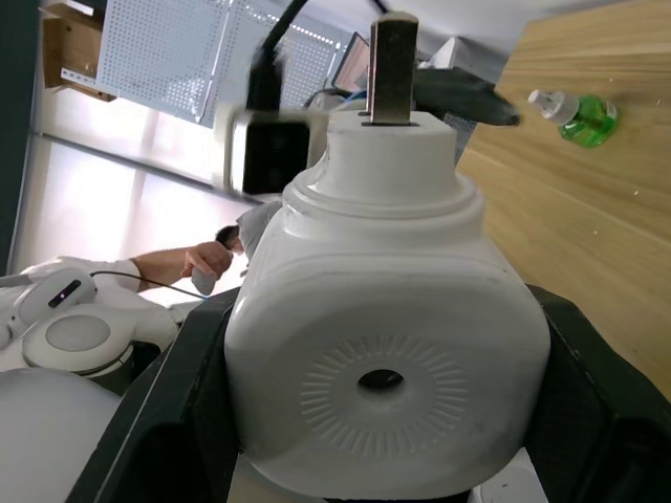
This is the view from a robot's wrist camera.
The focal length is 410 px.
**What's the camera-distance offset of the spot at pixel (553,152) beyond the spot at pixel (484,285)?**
42.1cm.

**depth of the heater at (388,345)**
6.7cm.

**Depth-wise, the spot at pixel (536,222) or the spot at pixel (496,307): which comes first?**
The spot at pixel (496,307).

